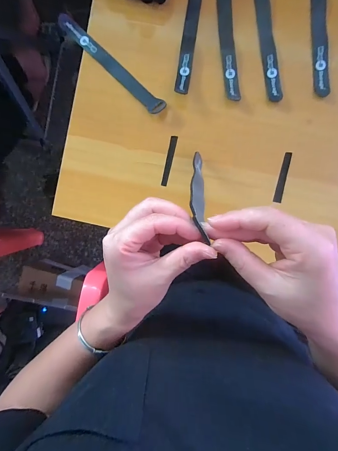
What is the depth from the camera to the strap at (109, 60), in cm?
35.5
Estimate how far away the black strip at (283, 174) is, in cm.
34.8
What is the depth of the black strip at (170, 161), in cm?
36.6
